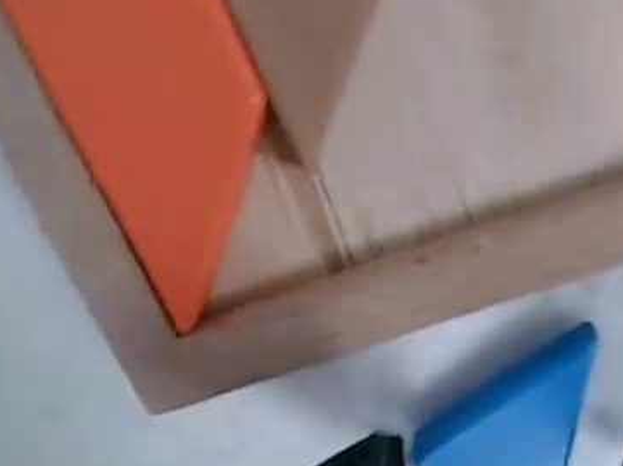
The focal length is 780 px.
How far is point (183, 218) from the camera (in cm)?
10.7
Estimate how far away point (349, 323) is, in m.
0.115
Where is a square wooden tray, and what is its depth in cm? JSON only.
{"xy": [565, 251], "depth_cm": 11.3}
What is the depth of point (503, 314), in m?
0.123
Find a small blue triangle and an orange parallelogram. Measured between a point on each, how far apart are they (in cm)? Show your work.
Small blue triangle: pixel (520, 421), depth ≈ 12.1 cm
Orange parallelogram: pixel (133, 104), depth ≈ 10.1 cm
Gap across the image ≈ 6.8 cm
Depth gap = 12.1 - 10.1 = 2.0 cm
Total distance = sqrt(gap across the image^2 + depth gap^2) = sqrt(6.8^2 + 2.0^2) = 7.1 cm
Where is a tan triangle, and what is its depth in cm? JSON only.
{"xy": [313, 16], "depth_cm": 9.8}
